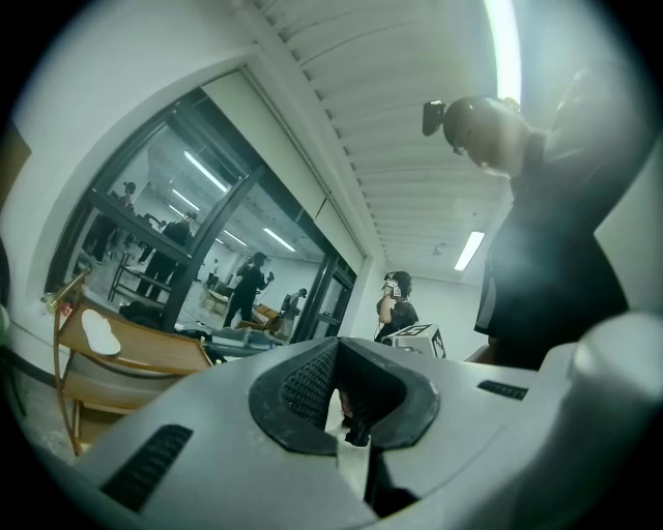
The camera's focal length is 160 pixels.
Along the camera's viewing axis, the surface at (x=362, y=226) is 242 centimeters out.
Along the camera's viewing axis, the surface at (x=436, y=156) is 127 centimeters out.
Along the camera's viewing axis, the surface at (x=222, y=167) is 95 centimeters out.
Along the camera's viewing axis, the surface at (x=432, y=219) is 204 centimeters out.
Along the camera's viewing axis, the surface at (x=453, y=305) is 268 centimeters out.
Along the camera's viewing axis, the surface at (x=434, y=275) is 306 centimeters out.
